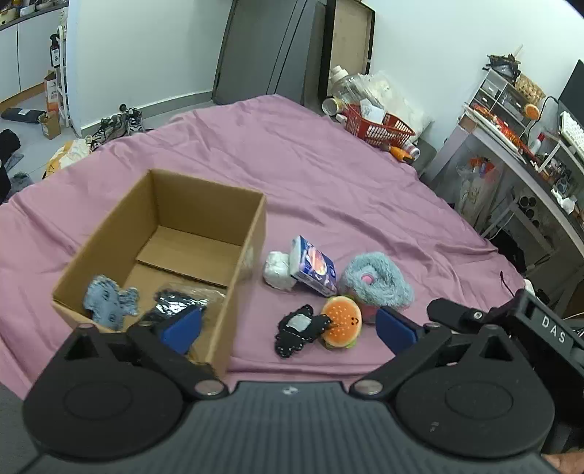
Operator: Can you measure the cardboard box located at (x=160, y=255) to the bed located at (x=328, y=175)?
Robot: 34.3cm.
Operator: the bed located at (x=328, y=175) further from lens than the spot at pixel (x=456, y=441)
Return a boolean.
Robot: True
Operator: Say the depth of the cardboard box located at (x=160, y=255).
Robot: 30.8cm.
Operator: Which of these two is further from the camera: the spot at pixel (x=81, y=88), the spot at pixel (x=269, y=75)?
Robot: The spot at pixel (x=269, y=75).
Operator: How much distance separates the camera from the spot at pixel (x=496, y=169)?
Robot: 70.5cm.
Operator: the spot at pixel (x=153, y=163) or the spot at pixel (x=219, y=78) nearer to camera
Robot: The spot at pixel (x=153, y=163).
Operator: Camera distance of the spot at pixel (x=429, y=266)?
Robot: 41.0cm.
